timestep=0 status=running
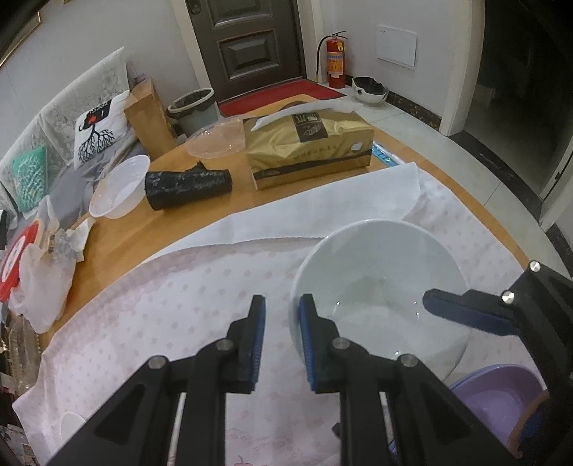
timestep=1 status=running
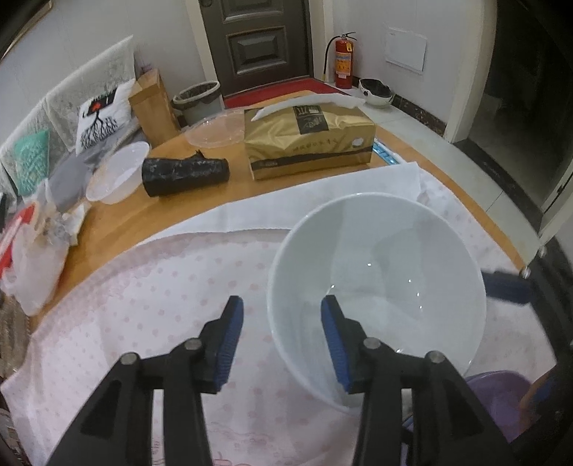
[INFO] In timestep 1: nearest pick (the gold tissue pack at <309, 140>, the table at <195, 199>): The gold tissue pack
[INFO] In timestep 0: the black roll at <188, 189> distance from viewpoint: 27 cm
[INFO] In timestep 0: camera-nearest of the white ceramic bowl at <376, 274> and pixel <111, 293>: The white ceramic bowl at <376, 274>
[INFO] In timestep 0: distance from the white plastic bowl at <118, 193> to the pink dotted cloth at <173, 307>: 29 cm
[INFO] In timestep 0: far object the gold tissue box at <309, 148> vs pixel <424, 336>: The gold tissue box at <309, 148>
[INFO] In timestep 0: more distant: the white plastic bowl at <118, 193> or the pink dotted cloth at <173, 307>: The white plastic bowl
